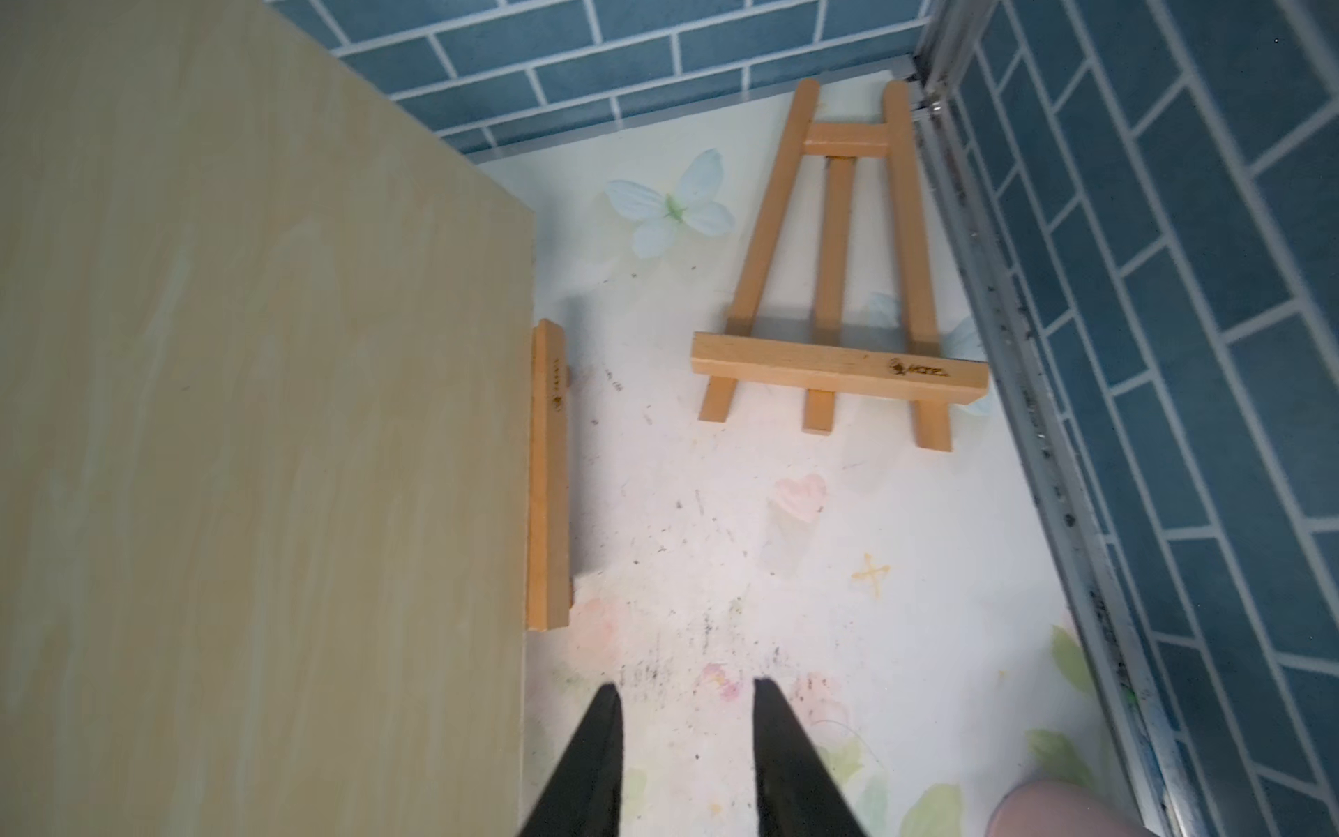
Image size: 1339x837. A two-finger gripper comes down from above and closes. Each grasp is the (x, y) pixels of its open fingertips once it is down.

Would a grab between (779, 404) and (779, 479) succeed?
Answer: No

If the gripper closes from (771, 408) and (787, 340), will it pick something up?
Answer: Yes

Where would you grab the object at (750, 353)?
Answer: [[838, 343], [847, 419]]

